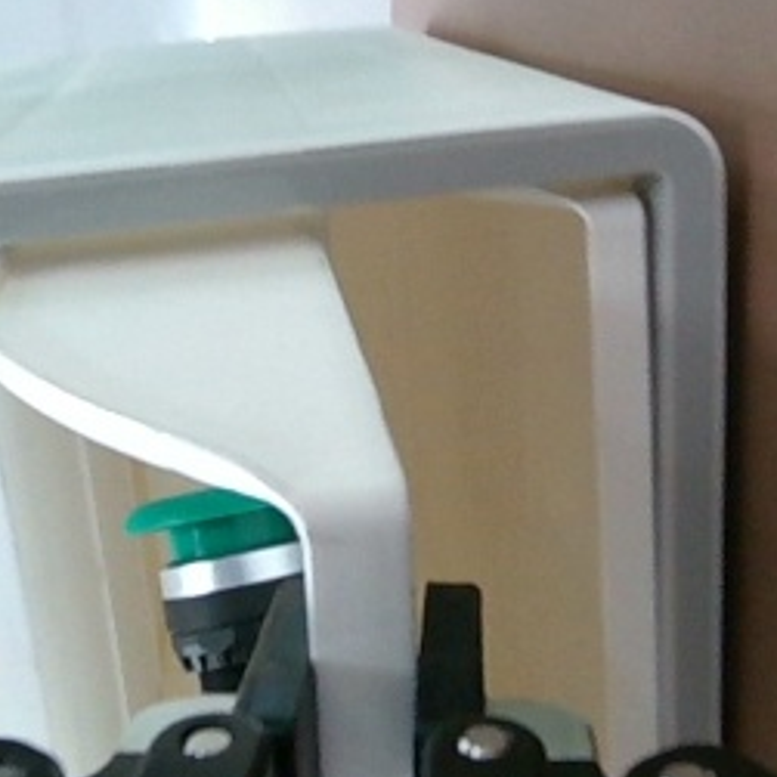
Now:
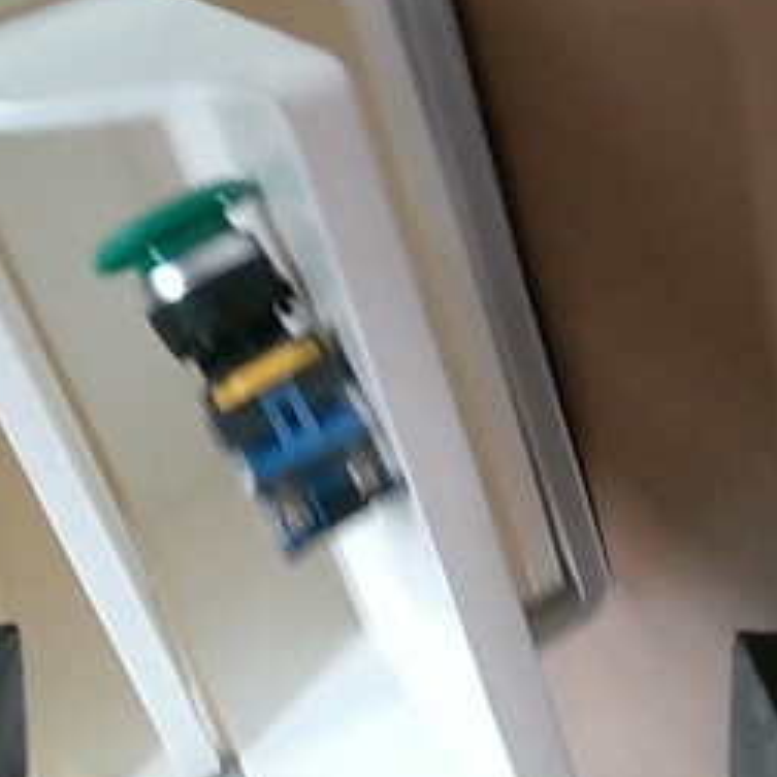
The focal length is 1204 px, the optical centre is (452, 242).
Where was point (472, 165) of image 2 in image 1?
[693, 570]
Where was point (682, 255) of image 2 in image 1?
out of view
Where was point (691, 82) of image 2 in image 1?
out of view
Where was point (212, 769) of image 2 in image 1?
out of view
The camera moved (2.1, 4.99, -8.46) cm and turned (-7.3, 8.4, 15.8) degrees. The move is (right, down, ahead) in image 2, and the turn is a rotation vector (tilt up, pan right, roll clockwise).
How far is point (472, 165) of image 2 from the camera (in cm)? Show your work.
In image 1: (693, 570)
Lens distortion: small
With the camera's turn undone = (693, 570) rotated by (7.3, -8.4, -15.8) degrees = (568, 356)
Disparity in y = 356 - 165 = 191 px
Pixels from centre = 356 - 242 = 114 px
Depth = (focal length · move down - pixels from centre · move ahead) / disparity = (1204 · 4.99 - 114 · (-8.46)) / 191 = (6007.96 - (-964.44)) / 191 = 6972.4 / 191 = 36.5 cm
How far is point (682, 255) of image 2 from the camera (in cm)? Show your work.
In image 1: out of view, so can't triangulate
Estimated depth ≈ 28.3 cm
